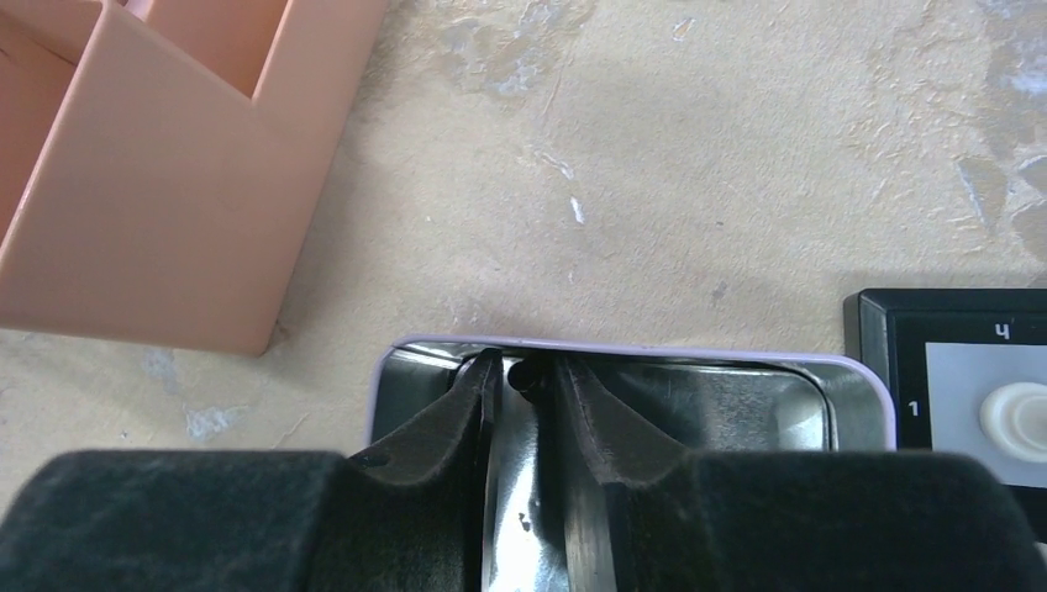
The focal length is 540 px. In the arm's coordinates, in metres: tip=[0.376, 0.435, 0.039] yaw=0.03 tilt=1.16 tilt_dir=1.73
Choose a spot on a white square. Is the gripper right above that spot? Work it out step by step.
White square: at (972, 369)
Spot straight below the gripper: (529, 360)
Gap right in the picture ≈ 0.110 m
Gap up in the picture ≈ -0.005 m
Picture right, in the arm's axes = (cos(yaw), sin(yaw)) = (cos(0.03), sin(0.03)) = (1.000, 0.030)
Picture up, in the arm's axes = (-sin(yaw), cos(yaw)) = (-0.030, 1.000)
Move = gap right · picture right + gap up · picture up = 0.110 · (1.000, 0.030) + (-0.005) · (-0.030, 1.000) = (0.110, -0.002) m
Target = tip + move = (0.376, 0.435) + (0.110, -0.002) = (0.486, 0.433) m
Distance to move = √(0.110² + (-0.002)²) = 0.110 m
Lined up (within 0.02 m)? 0.110 ≥ 0.02, so no
